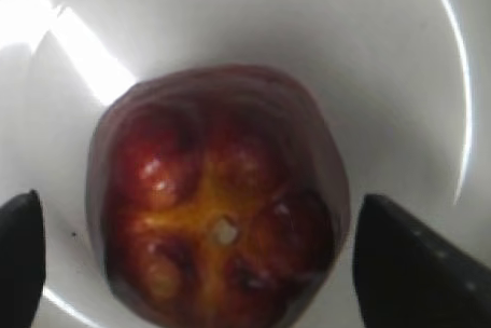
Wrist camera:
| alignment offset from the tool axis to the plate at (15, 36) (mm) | left by 58, then up by 28 |
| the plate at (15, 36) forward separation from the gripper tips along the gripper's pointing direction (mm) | 67 |
